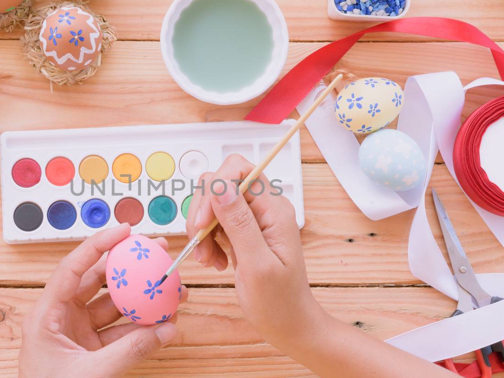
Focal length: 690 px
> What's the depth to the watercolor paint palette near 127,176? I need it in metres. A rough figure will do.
Around 0.54 m.
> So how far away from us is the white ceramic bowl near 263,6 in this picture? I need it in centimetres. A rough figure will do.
Around 54 cm.
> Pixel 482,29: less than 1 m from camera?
Yes.
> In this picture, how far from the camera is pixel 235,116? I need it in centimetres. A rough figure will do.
Around 55 cm.
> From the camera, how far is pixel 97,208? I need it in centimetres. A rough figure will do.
Around 54 cm.
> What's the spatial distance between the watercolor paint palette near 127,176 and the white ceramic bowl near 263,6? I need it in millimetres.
Around 170 mm.
